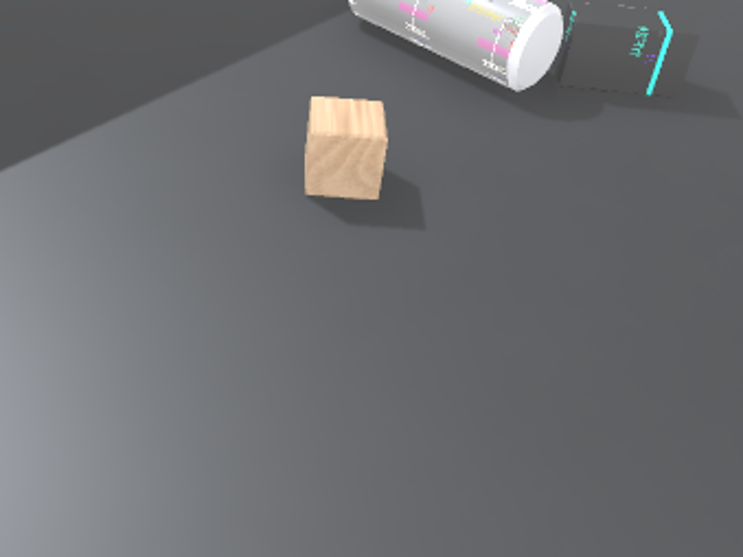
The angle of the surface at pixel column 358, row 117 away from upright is 90°.
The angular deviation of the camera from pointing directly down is 52°.
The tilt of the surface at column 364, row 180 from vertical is 0°.
